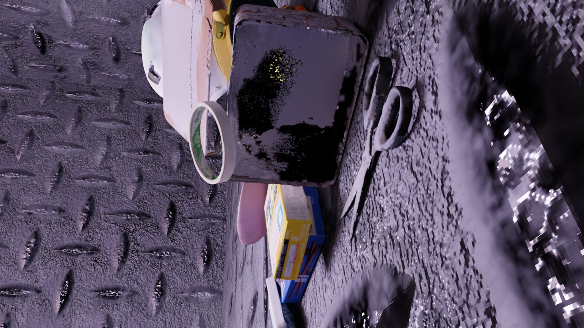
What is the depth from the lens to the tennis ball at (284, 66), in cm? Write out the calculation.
Opposite edges: (282, 48), (282, 82)
Real size across the view ≈ 5.5 cm
Size in the image = 82 - 48 = 34 px
Focal length ≈ 420 px
Distance from the camera = focal length · real size / size in the image = 420 · 5.5 / 34 = 67.9 cm
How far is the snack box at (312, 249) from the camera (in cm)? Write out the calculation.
Opposite edges: (316, 187), (286, 302)
Real size across the view ≈ 15.9 cm
Size in the image = √((316 - 286)² + (302 - 187)²) = 119 px
Distance from the camera = focal length · real size / size in the image = 420 · 15.9 / 119 = 56.1 cm
